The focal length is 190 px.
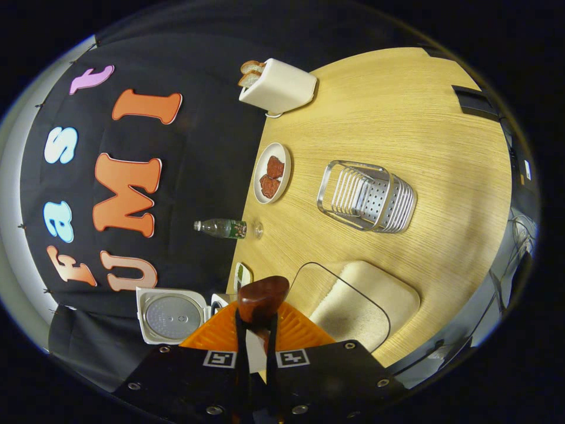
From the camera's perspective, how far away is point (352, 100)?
0.971ft

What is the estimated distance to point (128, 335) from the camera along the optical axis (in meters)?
0.544

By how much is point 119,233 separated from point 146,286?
1.208 feet

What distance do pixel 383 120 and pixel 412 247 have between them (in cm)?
22.3

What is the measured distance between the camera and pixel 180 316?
0.416 metres

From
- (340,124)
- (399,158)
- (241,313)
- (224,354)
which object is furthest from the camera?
(340,124)

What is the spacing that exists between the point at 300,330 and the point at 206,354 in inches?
2.24

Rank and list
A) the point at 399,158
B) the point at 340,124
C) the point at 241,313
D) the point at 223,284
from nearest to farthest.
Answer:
1. the point at 241,313
2. the point at 399,158
3. the point at 340,124
4. the point at 223,284

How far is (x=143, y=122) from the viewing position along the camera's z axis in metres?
0.490

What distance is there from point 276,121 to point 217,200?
1.431 ft

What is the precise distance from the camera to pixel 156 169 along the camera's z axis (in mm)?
588

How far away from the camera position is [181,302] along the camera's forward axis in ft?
1.417

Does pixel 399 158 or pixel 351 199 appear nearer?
pixel 399 158

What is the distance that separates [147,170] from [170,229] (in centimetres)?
30.5

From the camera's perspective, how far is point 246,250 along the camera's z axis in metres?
0.715

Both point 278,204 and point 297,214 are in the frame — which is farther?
point 278,204

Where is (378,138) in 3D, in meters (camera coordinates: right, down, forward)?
(0.161, -0.133, 0.255)

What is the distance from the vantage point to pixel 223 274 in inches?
35.63

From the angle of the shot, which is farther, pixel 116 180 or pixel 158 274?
pixel 158 274

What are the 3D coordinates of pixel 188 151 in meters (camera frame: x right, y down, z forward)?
(-0.356, -0.272, 0.628)

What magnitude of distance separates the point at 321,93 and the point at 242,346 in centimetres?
53.0

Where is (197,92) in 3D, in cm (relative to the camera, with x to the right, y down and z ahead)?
(-31.3, -55.1, 54.5)

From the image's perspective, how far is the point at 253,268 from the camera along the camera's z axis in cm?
63.9
